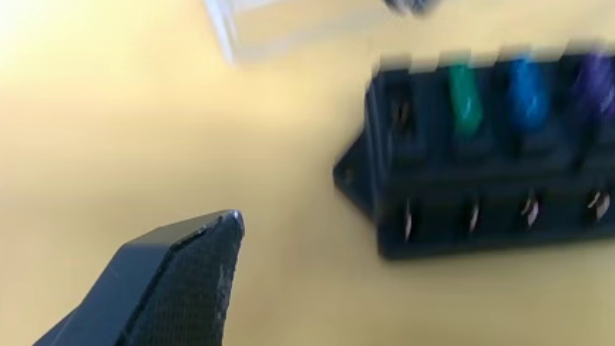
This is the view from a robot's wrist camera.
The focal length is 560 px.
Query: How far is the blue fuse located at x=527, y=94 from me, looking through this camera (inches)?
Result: 5.4 in.
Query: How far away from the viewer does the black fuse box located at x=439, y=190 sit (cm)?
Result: 14.0 cm.
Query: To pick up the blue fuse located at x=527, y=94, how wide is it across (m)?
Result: 0.010 m.
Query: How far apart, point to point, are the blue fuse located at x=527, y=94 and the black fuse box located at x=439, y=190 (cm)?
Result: 3.2 cm.
